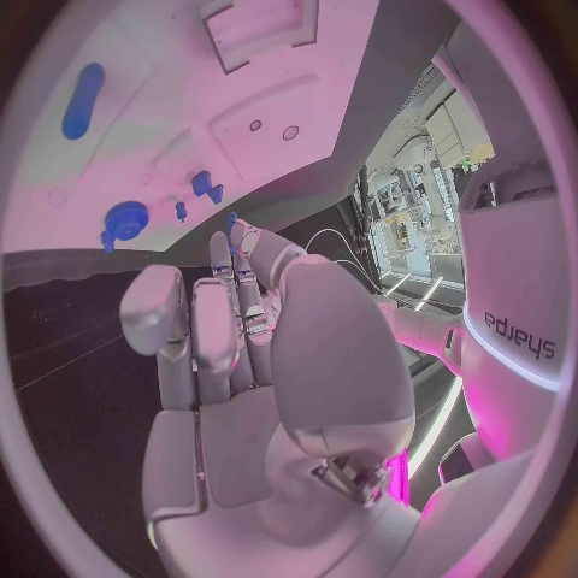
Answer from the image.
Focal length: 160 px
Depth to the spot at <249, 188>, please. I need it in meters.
Estimated at 0.270 meters.
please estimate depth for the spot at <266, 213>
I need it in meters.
0.446 meters, roughly.
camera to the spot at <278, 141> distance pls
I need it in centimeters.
Maybe 18.2 centimeters.
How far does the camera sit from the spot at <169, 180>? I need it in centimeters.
Roughly 15.4 centimeters from the viewpoint.
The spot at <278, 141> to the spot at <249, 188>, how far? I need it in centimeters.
I'd say 10.5 centimeters.
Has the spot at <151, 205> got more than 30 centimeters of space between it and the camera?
No
